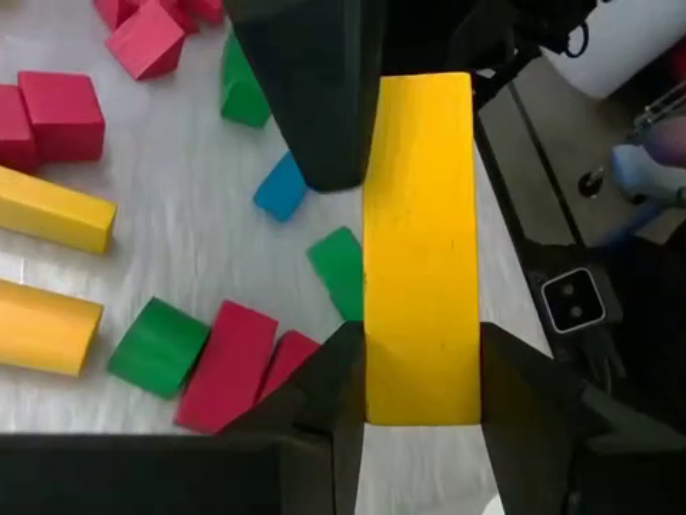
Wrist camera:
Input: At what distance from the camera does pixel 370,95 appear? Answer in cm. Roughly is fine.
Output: 9 centimetres
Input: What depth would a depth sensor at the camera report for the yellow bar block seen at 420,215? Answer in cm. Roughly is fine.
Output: 10 centimetres
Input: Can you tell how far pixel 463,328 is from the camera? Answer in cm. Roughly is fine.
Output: 9 centimetres
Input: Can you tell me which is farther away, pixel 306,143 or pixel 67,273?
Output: Pixel 67,273
